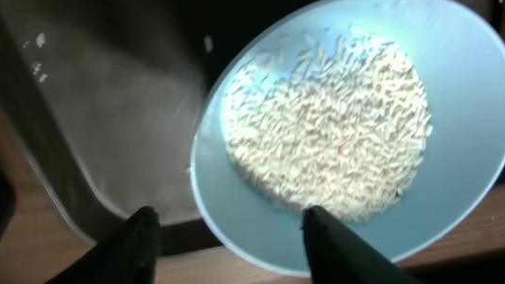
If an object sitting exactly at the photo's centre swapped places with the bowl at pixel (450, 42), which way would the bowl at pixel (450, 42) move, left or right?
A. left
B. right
A
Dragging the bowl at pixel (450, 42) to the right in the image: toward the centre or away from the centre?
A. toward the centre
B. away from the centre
B
